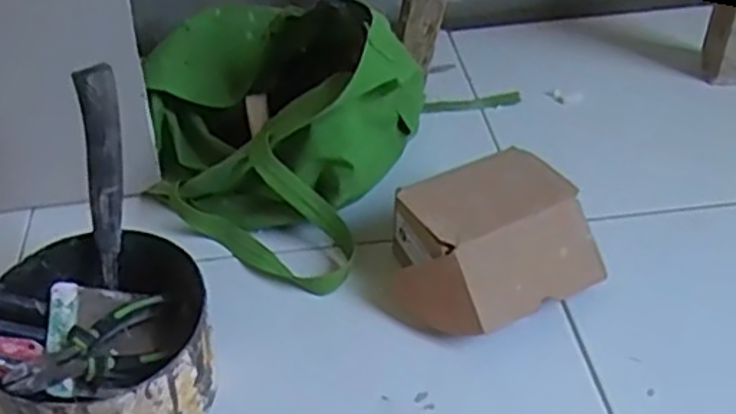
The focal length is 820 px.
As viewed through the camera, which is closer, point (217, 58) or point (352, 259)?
point (352, 259)

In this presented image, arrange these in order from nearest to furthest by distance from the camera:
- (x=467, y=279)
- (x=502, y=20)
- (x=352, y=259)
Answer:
(x=467, y=279)
(x=352, y=259)
(x=502, y=20)

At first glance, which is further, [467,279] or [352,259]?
[352,259]

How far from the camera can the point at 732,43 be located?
96.0 centimetres

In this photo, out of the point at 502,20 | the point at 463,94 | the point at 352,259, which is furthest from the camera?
the point at 502,20

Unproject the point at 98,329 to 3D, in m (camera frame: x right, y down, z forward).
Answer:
(-0.204, 0.093, 0.612)

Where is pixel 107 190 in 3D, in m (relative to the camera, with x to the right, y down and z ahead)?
(-0.208, -0.013, 0.647)

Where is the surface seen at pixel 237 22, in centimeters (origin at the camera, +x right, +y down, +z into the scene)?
(-13.7, -19.4, 86.7)

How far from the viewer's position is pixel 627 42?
1.055 m

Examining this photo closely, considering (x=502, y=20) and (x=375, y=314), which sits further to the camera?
(x=502, y=20)

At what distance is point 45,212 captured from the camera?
0.851 metres

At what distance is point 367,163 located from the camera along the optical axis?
767 millimetres

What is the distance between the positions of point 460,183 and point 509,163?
0.181ft

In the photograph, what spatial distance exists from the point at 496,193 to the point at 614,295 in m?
0.138

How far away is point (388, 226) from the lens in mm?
791

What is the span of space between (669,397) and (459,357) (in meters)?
0.167

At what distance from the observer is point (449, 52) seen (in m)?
1.059

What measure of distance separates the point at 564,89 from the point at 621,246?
289 mm

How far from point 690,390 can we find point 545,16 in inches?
23.42

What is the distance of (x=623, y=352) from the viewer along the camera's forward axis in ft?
2.282

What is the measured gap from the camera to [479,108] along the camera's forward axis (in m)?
0.981

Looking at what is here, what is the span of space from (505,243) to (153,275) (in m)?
0.296

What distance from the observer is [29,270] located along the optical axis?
0.657m
